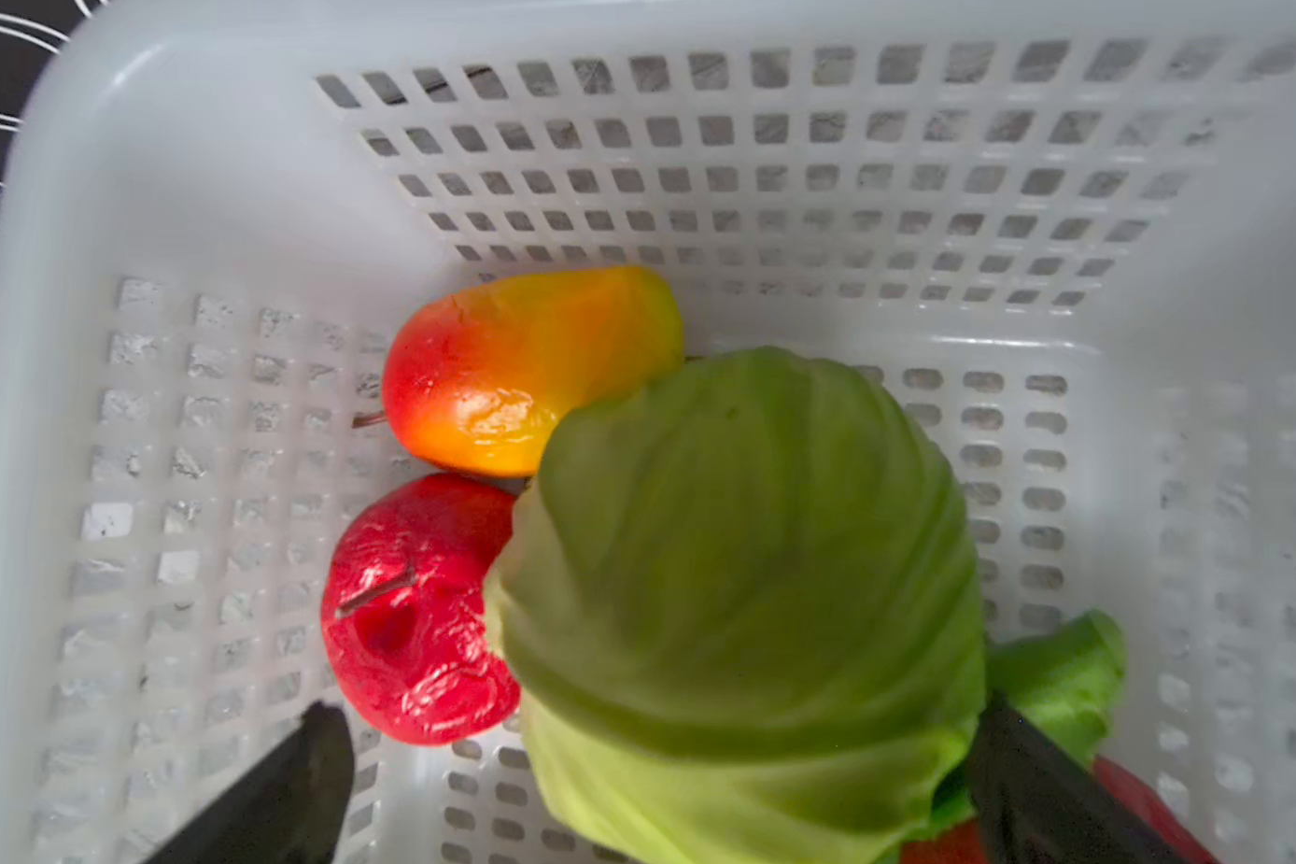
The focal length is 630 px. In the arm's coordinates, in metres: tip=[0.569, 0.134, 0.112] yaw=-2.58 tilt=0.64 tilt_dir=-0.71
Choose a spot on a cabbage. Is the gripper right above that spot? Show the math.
Cabbage: pixel (740, 580)
Spot straight below the gripper: (661, 733)
Gap right in the image ≈ 0.012 m
Gap up in the image ≈ 0.022 m
Image right, in the arm's axes = (cos(yaw), sin(yaw)) = (cos(-2.58), sin(-2.58)) = (-0.846, -0.533)
Image up, in the arm's axes = (-sin(yaw), cos(yaw)) = (0.533, -0.846)
Move = gap right · image right + gap up · image up = 0.012 · (-0.846, -0.533) + 0.022 · (0.533, -0.846) = (0.002, -0.025) m
Goal = tip + move = (0.569, 0.134) + (0.002, -0.025) = (0.571, 0.109) m
Distance to move = √(0.002² + (-0.025)²) = 0.025 m
Lined up (within 0.02 m)? 0.025 ≥ 0.02, so no
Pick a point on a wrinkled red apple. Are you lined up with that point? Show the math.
Wrinkled red apple: pixel (409, 619)
Spot straight below the gripper: (661, 733)
Gap right in the image ≈ -0.066 m
Gap up in the image ≈ 0.007 m
Image right, in the arm's axes = (cos(yaw), sin(yaw)) = (cos(-2.58), sin(-2.58)) = (-0.846, -0.533)
Image up, in the arm's axes = (-sin(yaw), cos(yaw)) = (0.533, -0.846)
Move = gap right · image right + gap up · image up = -0.066 · (-0.846, -0.533) + 0.007 · (0.533, -0.846) = (0.060, 0.029) m
Goal = tip + move = (0.569, 0.134) + (0.060, 0.029) = (0.629, 0.163) m
Distance to move = √(0.060² + 0.029²) = 0.067 m
Lined up (within 0.02 m)? 0.067 ≥ 0.02, so no
